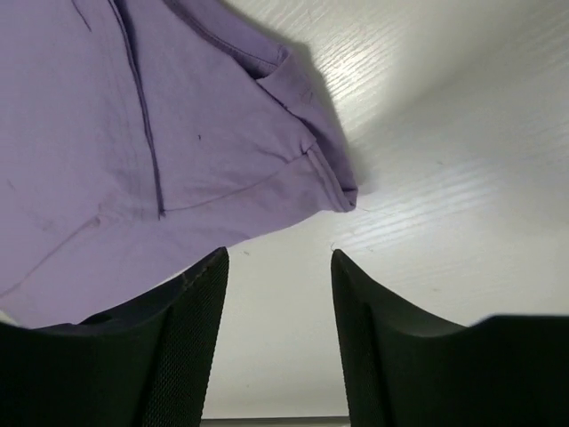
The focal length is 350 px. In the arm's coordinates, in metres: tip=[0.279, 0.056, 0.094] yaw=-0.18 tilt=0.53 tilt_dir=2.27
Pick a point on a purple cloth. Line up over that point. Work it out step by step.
Purple cloth: at (147, 108)
Spot straight below the gripper: (337, 181)
Offset right in the picture ≈ -0.140 m
Offset up in the picture ≈ 0.029 m
Picture right, in the arm's axes = (cos(yaw), sin(yaw)) = (cos(-0.18), sin(-0.18)) = (0.984, -0.179)
Picture up, in the arm's axes = (-sin(yaw), cos(yaw)) = (0.179, 0.984)
Move = offset right × picture right + offset up × picture up = -0.140 × (0.984, -0.179) + 0.029 × (0.179, 0.984) = (-0.133, 0.054) m
Goal = tip + move = (0.279, 0.056) + (-0.133, 0.054) = (0.146, 0.110) m
Length of the move = √((-0.133)² + 0.054²) = 0.144 m
Lined up before the move (within 0.02 m)? 0.144 ≥ 0.02, so no
